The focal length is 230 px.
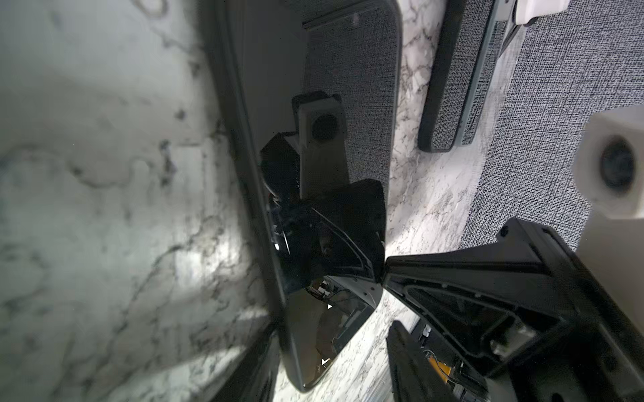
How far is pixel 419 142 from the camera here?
6.51 inches

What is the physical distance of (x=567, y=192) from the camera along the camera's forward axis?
0.520 metres

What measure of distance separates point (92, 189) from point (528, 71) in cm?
77.1

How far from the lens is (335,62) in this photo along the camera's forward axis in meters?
0.075

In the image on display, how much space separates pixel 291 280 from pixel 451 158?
245 millimetres

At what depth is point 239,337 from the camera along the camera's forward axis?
82 millimetres

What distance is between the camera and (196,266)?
6.2 cm

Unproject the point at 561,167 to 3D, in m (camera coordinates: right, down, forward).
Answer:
(0.535, -0.084, 0.520)

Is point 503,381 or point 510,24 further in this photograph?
point 510,24

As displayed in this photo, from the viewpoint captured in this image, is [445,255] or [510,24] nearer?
[445,255]

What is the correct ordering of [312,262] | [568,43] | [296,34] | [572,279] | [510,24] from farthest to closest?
[568,43]
[510,24]
[572,279]
[312,262]
[296,34]

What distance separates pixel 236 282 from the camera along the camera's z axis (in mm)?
74

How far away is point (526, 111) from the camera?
21.44 inches

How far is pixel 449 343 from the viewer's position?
133 millimetres

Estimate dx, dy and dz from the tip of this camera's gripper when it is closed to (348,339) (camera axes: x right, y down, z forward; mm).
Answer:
(11, 22, 38)

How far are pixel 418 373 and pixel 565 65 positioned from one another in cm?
73.7

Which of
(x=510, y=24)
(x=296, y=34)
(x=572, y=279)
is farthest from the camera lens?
(x=510, y=24)

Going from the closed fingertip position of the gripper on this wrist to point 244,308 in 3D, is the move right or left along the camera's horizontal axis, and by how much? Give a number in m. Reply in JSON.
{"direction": "left", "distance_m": 0.030}

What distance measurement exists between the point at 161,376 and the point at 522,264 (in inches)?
6.35

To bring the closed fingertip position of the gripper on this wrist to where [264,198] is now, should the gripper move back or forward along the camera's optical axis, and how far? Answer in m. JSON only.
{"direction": "back", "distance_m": 0.023}

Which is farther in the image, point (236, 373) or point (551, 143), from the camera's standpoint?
point (551, 143)

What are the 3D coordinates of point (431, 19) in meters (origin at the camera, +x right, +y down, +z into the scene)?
(0.058, -0.101, 0.130)

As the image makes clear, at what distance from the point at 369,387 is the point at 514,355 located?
192 millimetres

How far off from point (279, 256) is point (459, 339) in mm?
121

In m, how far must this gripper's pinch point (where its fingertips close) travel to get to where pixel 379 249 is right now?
0.051

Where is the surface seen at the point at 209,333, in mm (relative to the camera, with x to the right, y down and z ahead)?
(-39, 38, 71)

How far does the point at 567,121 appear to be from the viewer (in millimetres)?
505
